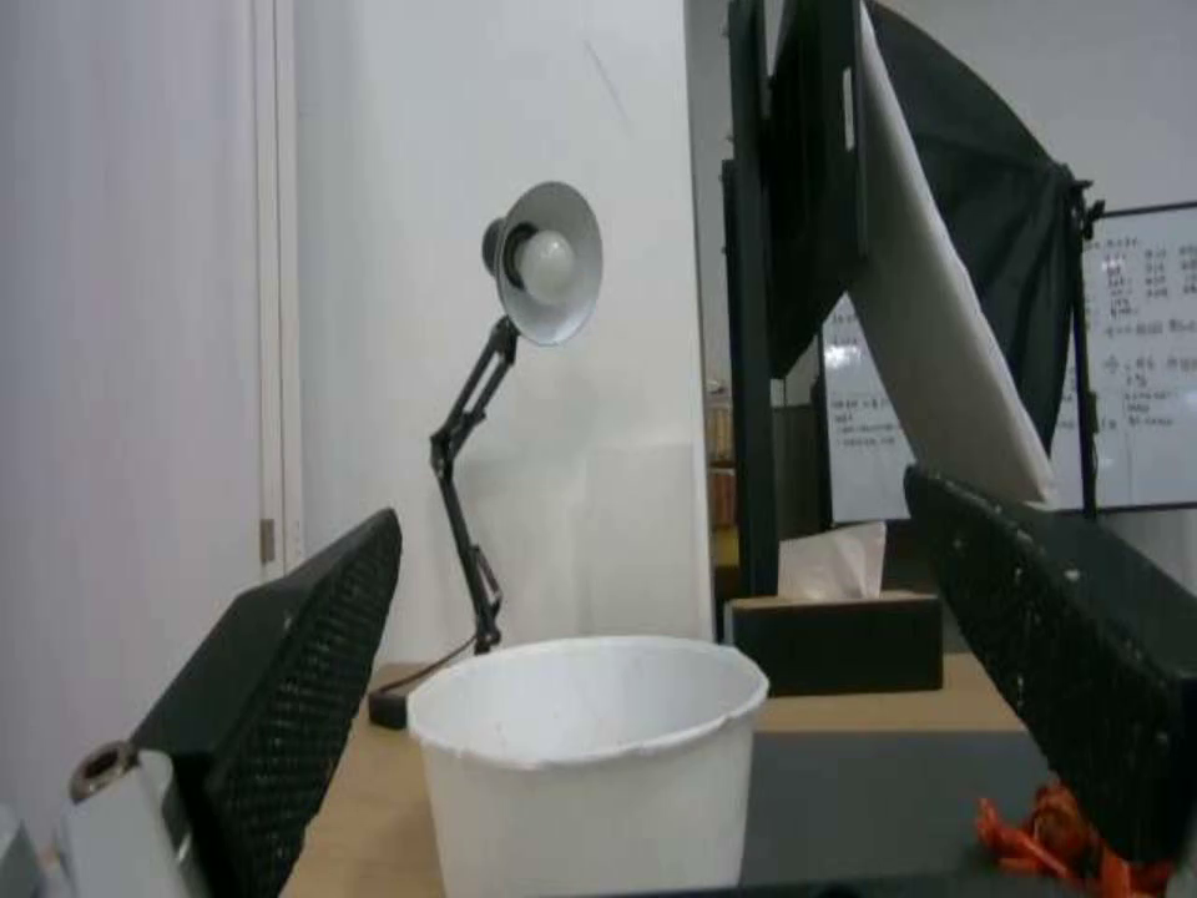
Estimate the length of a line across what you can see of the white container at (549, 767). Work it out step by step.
Real span ≈ 17.8 cm
Endpoints: (427, 774), (749, 757)
Apparent span = √((749 - 427)² + (774 - 757)²) = 322 px
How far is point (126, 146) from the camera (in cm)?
71.2
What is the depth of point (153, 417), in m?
0.73
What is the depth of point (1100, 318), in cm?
235.1
